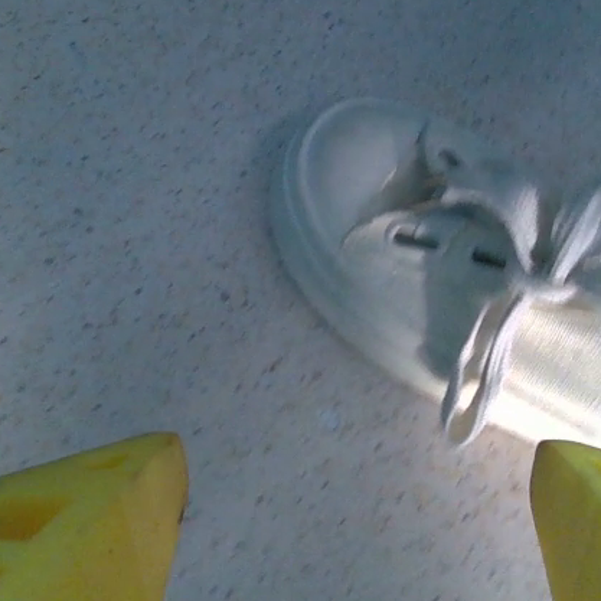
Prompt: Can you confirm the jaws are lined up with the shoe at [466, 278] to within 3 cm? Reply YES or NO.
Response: NO

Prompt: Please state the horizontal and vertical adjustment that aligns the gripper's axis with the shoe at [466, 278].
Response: 3.7 cm right; 2.2 cm down

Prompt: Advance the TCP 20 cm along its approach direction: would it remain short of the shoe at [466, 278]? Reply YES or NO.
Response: NO

